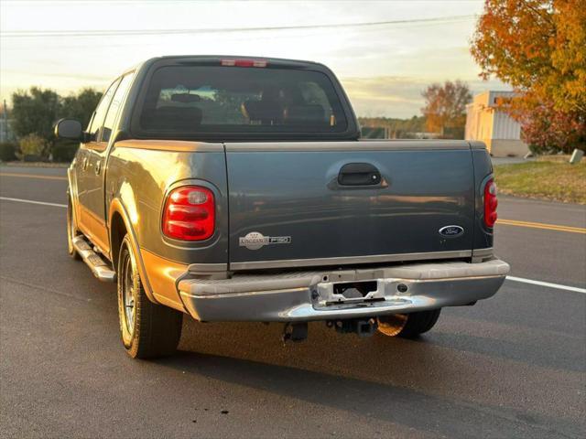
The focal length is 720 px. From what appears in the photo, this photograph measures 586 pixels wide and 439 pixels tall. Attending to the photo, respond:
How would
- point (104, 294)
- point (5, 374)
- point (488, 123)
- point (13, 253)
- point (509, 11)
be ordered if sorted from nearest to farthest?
point (5, 374) → point (104, 294) → point (13, 253) → point (509, 11) → point (488, 123)

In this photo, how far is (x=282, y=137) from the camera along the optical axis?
590cm

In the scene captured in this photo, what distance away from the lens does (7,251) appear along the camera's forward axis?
916 cm

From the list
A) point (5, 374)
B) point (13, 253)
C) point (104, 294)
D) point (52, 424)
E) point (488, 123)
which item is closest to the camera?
point (52, 424)

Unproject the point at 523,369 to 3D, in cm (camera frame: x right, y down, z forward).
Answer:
(155, 101, 484)

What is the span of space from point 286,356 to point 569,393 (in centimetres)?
185

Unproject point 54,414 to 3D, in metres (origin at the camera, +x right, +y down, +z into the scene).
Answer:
(-1.33, 1.09, 3.99)

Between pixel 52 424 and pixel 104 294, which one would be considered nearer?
pixel 52 424

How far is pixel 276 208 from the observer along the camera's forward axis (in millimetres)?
4027

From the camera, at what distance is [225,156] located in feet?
12.9

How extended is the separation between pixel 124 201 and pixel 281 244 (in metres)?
1.35

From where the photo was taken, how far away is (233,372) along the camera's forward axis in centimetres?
470

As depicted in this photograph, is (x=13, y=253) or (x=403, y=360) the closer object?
(x=403, y=360)

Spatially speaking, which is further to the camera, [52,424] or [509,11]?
[509,11]

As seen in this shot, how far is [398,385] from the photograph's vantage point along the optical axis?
4.48 meters

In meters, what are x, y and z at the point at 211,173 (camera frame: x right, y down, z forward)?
(-0.45, -0.25, 3.91)

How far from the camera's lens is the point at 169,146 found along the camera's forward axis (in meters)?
4.14

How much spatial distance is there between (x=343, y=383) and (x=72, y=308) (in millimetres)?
2916

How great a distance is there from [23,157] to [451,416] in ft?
146

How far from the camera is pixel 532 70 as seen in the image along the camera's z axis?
2159 centimetres

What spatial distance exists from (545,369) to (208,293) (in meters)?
2.45

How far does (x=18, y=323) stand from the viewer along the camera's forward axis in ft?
19.1

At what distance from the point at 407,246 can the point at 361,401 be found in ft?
3.14
